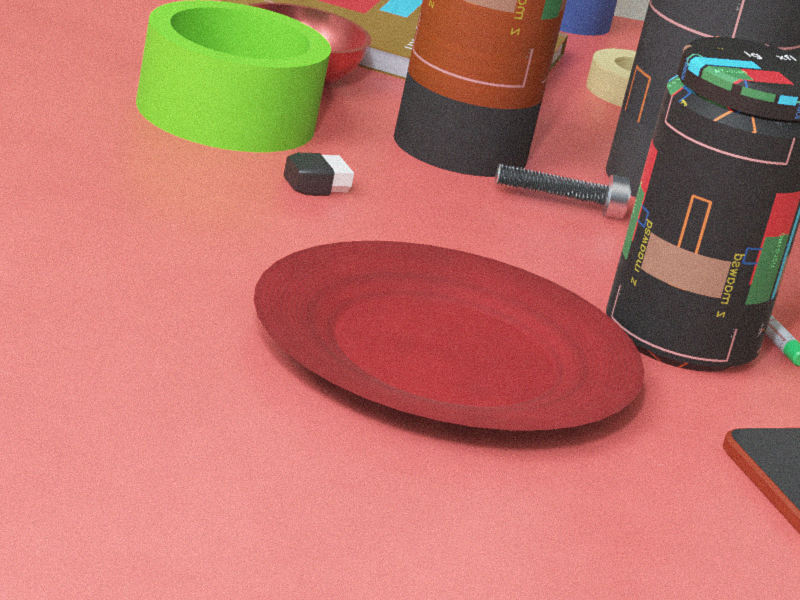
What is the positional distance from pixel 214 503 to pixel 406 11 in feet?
2.003

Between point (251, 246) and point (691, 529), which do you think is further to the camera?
point (251, 246)

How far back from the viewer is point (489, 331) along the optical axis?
952 mm

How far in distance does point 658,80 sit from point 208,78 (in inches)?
9.57

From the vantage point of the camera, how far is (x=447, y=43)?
110.9 centimetres

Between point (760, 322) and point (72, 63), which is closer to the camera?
point (760, 322)

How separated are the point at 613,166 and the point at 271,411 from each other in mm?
380

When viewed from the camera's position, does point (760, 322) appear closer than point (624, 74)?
Yes

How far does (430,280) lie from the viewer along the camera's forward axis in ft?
3.206

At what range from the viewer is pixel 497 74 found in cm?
110.9

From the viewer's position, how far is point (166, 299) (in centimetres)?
92.4

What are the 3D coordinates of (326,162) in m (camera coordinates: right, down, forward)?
(-0.037, -0.070, 1.067)

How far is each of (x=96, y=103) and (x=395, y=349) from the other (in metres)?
0.287

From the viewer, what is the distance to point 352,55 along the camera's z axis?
1.187 m

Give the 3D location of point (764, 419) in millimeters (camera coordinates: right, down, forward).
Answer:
(163, 54, 937)

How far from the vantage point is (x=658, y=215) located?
946 millimetres

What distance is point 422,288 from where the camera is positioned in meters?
0.973
